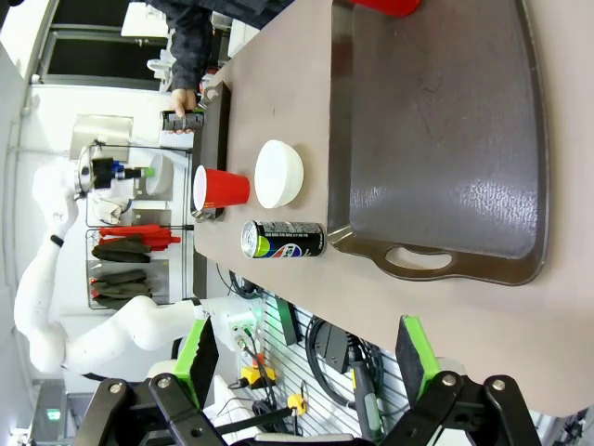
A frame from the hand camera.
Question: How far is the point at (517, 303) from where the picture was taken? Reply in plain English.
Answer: The z-distance from the camera to the point at (517, 303) is 9.9 inches.

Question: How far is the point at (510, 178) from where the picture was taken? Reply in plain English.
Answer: The z-distance from the camera to the point at (510, 178) is 10.1 inches.

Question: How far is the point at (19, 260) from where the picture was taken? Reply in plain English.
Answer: The z-distance from the camera to the point at (19, 260) is 118.5 inches.

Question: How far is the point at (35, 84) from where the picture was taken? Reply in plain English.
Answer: The z-distance from the camera to the point at (35, 84) is 108.7 inches.

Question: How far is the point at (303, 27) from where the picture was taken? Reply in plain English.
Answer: The z-distance from the camera to the point at (303, 27) is 21.2 inches.

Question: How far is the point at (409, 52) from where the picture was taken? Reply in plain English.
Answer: The z-distance from the camera to the point at (409, 52) is 13.5 inches.

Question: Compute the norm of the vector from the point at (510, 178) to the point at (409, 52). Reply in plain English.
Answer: The point at (510, 178) and the point at (409, 52) are 7.6 inches apart.

